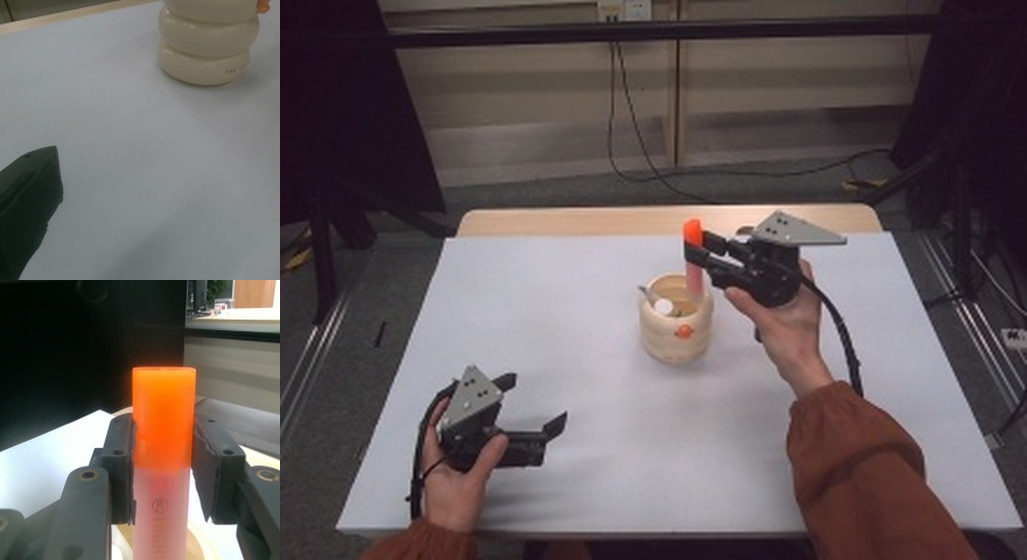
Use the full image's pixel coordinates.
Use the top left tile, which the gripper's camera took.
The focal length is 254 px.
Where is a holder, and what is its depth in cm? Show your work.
Location: (208, 49)
Edges: (160, 42), (252, 42)
Span in the image = 252 - 160 = 92 px
Real span ~ 9.2 cm
Depth = focal length * real span / span in the image = 254 * 9.2 / 92 = 25.4 cm
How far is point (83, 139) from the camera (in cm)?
21.0
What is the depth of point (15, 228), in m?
0.061
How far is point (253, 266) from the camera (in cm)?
14.3
